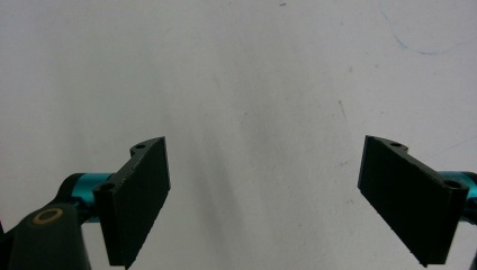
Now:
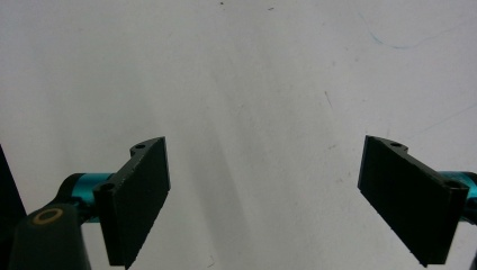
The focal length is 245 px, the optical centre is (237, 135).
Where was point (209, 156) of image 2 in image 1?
[206, 169]
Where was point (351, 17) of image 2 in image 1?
[373, 17]
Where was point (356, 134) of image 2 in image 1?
hidden
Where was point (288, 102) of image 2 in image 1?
[297, 112]
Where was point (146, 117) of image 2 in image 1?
[138, 123]
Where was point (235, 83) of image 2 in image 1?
[239, 88]
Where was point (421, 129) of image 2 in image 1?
[445, 147]
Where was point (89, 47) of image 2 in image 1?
[77, 42]
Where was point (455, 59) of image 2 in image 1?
out of view
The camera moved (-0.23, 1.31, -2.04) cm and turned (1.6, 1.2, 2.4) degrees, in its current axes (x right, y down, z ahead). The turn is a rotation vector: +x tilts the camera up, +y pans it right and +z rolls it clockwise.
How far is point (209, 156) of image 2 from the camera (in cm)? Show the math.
Match in image 1: (206, 169)
Lens distortion: small
Without the rotation = (206, 169) rotated by (-1.6, -1.2, -2.4) degrees = (202, 177)
Shift in y = 177 - 156 = 21 px
Pixels from centre = 177 - 135 = 42 px
Depth = (focal length × move down - pixels from centre × move ahead) / shift = (245 × 1.31 - 42 × (-2.04)) / 21 = (320.95 - (-85.68)) / 21 = 406.63 / 21 = 19.4 cm
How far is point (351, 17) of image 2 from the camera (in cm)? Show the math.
Match in image 1: (373, 17)
Lens distortion: small
Without the rotation = (373, 17) rotated by (-1.6, -1.2, -2.4) degrees = (360, 21)
Shift in x = 360 - 351 = 9 px, too small to triangulate
Estimated depth ≈ 21.6 cm
